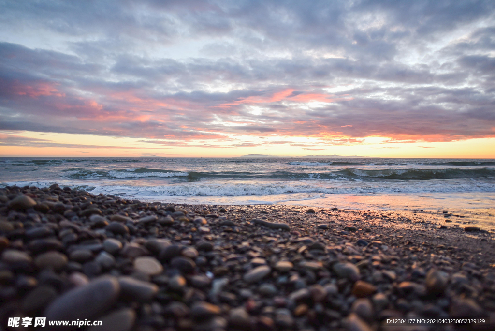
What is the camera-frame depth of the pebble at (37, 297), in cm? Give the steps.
Edges: (24, 311), (52, 287)
True size across the line of sight ~ 6.2 cm
Apparent size = sqrt((52 - 24)**2 + (311 - 287)**2) = 37 px
Focal length ~ 300 px
Depth = focal length * true size / apparent size = 300 * 6.2 / 37 = 50.3 cm
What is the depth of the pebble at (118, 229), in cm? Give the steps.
Edges: (106, 226), (129, 232)
True size across the line of sight ~ 6.2 cm
Apparent size = sqrt((129 - 106)**2 + (232 - 226)**2) = 24 px
Depth = focal length * true size / apparent size = 300 * 6.2 / 24 = 77.5 cm
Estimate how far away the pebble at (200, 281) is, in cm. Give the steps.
Edges: (188, 280), (211, 280)
True size across the line of sight ~ 4.5 cm
Apparent size = 211 - 188 = 23 px
Depth = focal length * true size / apparent size = 300 * 4.5 / 23 = 58.7 cm
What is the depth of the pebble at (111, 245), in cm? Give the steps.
Edges: (103, 245), (122, 245)
True size across the line of sight ~ 4.2 cm
Apparent size = 122 - 103 = 19 px
Depth = focal length * true size / apparent size = 300 * 4.2 / 19 = 66.3 cm
